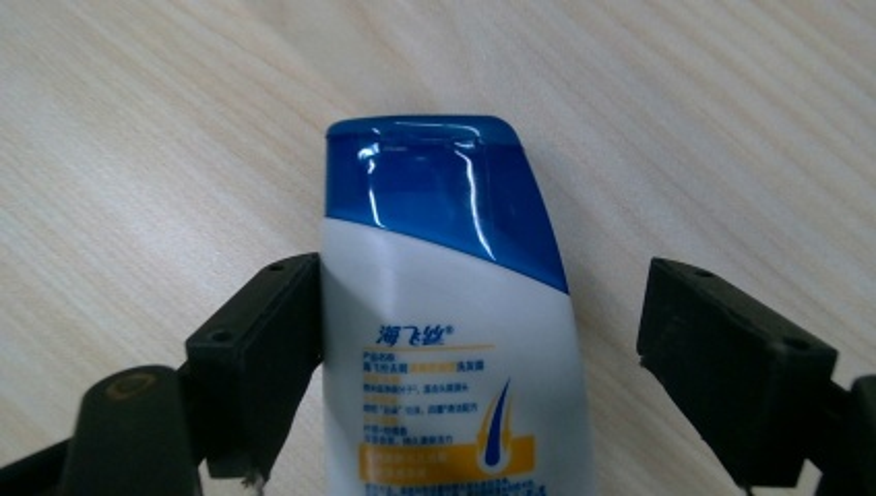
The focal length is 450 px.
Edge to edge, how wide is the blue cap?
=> 2.7 cm
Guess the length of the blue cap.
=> 4.6 cm
